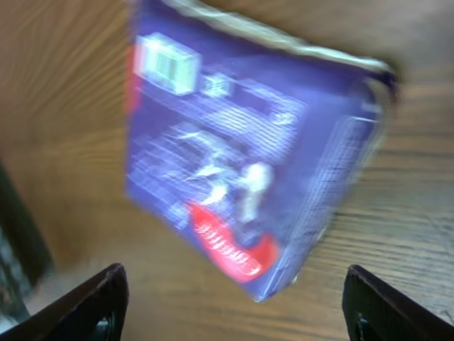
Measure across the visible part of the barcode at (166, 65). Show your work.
Actual size ≈ 2.4 cm
Edges: (157, 86), (178, 42)
Size in the image = √((178 - 157)² + (86 - 42)²) = 49 px
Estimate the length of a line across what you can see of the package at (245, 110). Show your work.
Actual size ≈ 12.8 cm
Edges: (200, 250), (272, 29)
Size in the image = √((272 - 200)² + (250 - 29)²) = 232 px
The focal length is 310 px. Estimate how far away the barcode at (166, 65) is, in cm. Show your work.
Distance from the camera = focal length · actual size / size in the image = 310 · 2.4 / 49 = 15.2 cm
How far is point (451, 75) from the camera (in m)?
0.128
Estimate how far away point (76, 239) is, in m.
0.428
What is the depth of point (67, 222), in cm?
42.5
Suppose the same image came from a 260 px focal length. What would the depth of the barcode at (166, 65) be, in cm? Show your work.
Distance from the camera = focal length · actual size / size in the image = 260 · 2.4 / 49 = 12.7 cm
